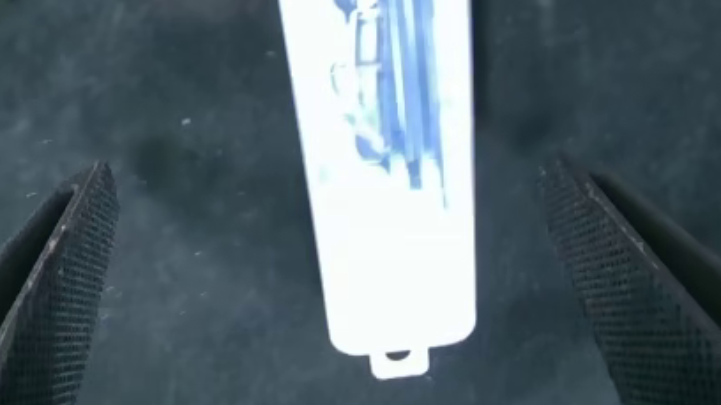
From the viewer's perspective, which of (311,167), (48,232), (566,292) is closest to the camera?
(48,232)

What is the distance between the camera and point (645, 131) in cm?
13.5

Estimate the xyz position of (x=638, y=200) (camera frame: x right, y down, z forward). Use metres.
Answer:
(0.046, 0.000, 0.103)

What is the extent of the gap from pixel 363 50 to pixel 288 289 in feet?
0.211

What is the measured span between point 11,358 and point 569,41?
0.386ft

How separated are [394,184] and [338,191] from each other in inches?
0.46

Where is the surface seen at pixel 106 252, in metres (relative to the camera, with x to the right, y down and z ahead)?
(-0.052, 0.010, 0.112)

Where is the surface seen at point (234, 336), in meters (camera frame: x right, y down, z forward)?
(-0.033, 0.035, 0.147)

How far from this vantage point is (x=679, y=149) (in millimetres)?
138

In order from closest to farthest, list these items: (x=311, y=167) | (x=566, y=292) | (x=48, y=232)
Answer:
(x=48, y=232) < (x=311, y=167) < (x=566, y=292)

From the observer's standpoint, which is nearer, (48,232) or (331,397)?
(48,232)

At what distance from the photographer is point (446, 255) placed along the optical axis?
0.127 meters

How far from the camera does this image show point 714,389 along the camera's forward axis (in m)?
0.077

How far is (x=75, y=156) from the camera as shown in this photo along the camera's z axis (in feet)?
0.403

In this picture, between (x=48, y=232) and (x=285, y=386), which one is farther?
(x=285, y=386)

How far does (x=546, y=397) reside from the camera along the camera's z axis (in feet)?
0.545

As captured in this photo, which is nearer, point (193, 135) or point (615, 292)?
point (615, 292)

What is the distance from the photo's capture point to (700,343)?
79 mm

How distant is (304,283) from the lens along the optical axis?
0.143 meters

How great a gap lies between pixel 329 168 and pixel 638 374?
6.2 centimetres

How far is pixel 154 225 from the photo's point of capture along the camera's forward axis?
0.132 metres

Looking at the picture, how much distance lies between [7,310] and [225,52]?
0.066 meters
